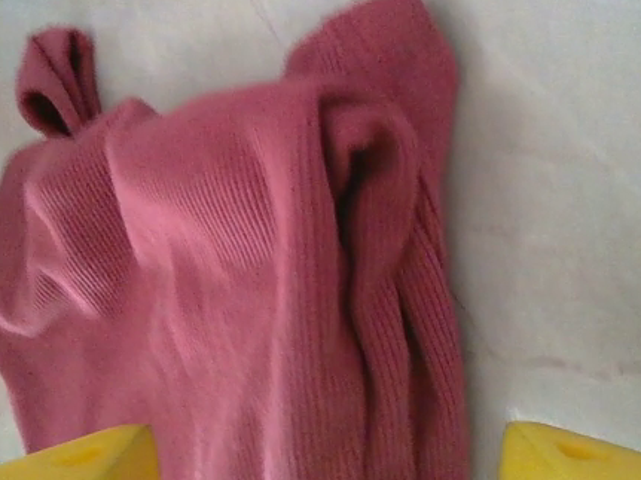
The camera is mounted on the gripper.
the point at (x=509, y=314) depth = 0.119 m
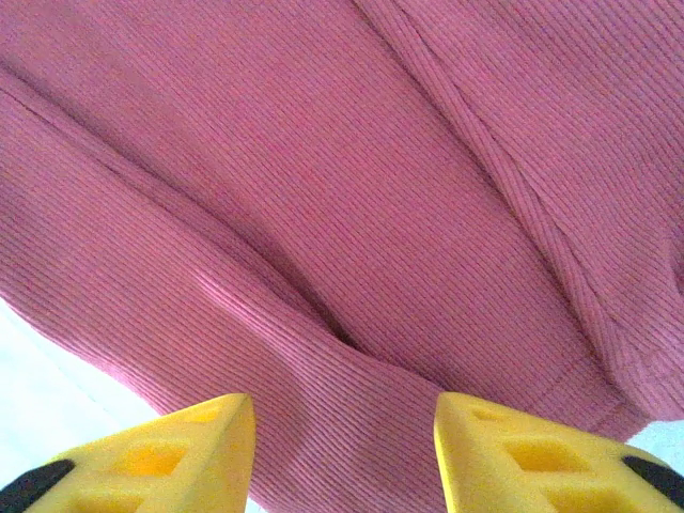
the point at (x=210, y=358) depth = 0.122 m
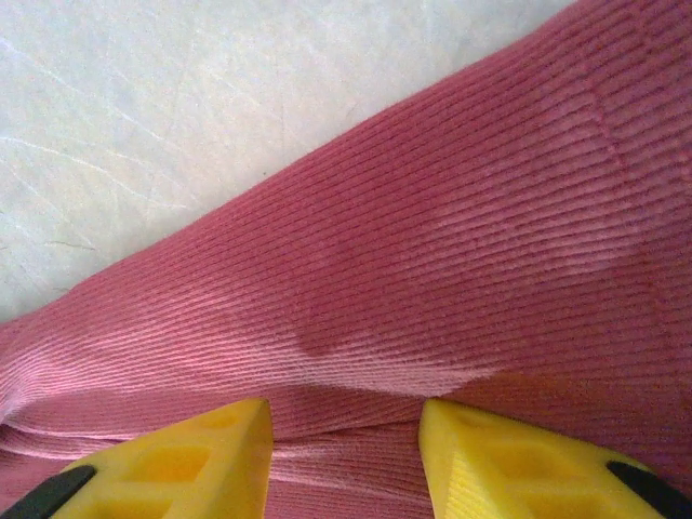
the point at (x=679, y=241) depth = 0.065 m
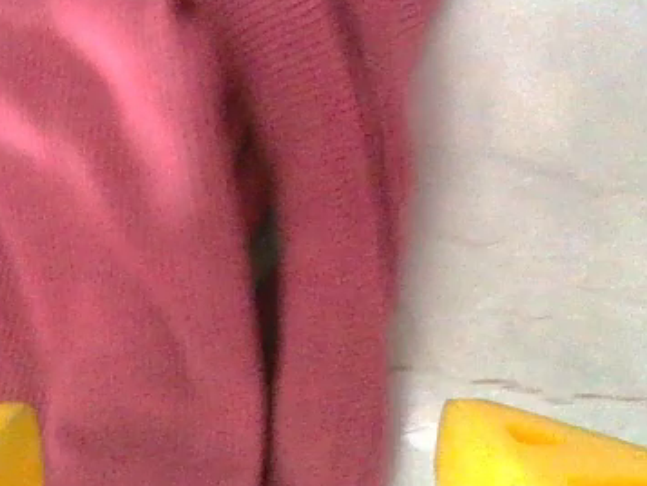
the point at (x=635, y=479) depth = 0.077 m
